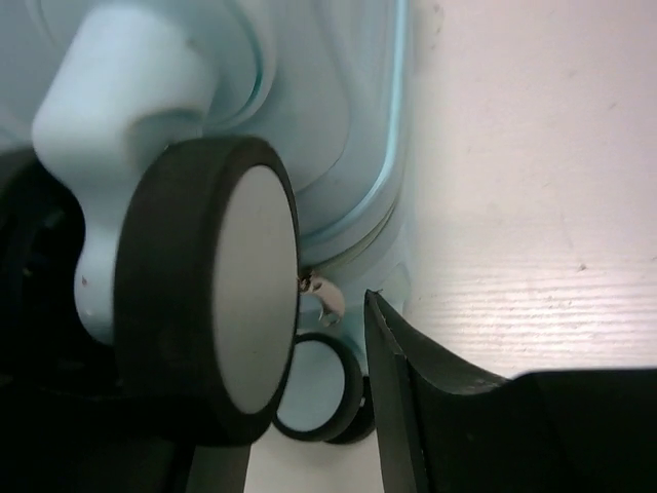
camera range to the point at (x=639, y=39): 30 cm
sensor-to-point at (x=248, y=413) distance: 7 cm
camera-to-point at (x=549, y=330) distance: 23 cm
the point at (x=520, y=363) distance from viewpoint: 23 cm
